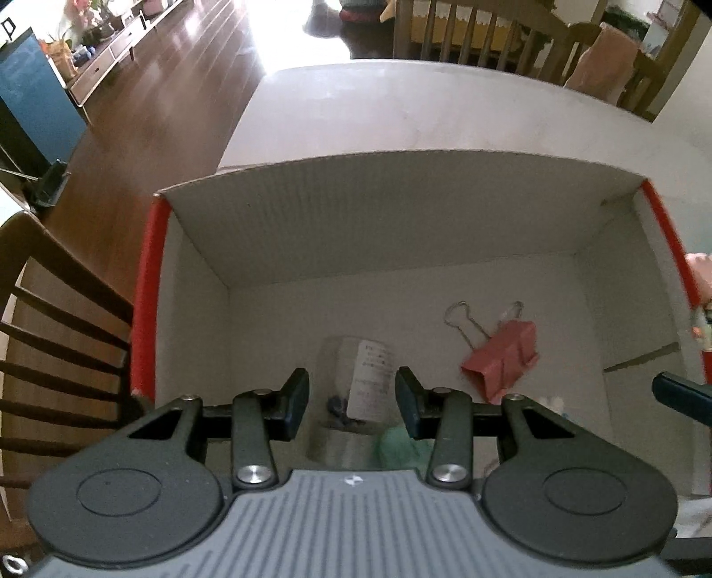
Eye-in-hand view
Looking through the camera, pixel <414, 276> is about 22.7 centimeters away.
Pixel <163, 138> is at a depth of 128.9 centimeters.
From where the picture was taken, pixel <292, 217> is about 16.9 centimeters away.
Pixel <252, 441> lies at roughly 7.4 centimeters from the camera.
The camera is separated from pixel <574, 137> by 29.9 centimeters.
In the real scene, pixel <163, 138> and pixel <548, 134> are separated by 163.0 centimeters, point to point.
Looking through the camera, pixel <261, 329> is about 21.2 centimeters away.
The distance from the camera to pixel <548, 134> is 29.5 centimeters.
